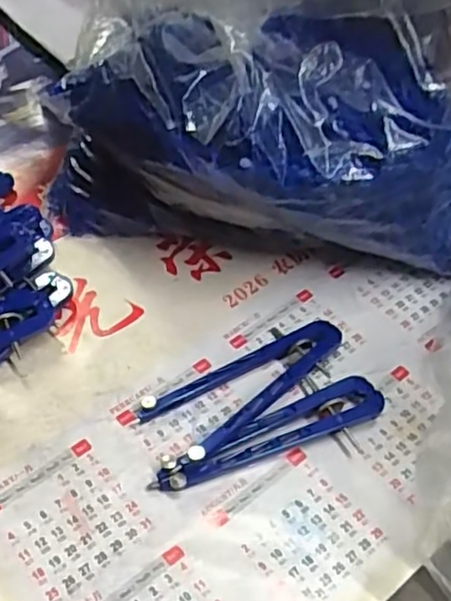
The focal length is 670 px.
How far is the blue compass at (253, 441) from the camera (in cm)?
33.6
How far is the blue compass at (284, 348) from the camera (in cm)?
35.5
